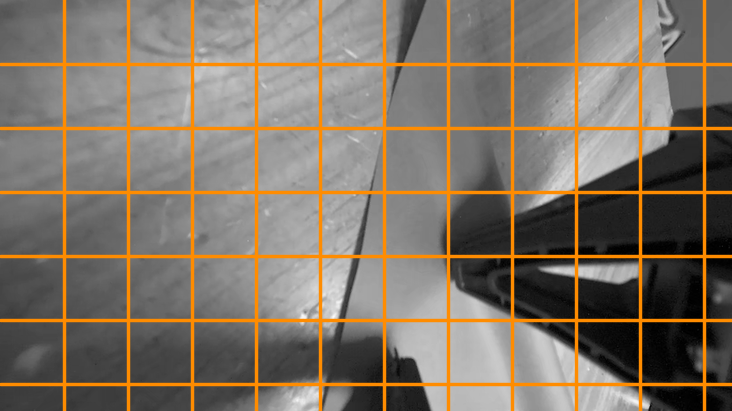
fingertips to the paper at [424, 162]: 0.06 meters
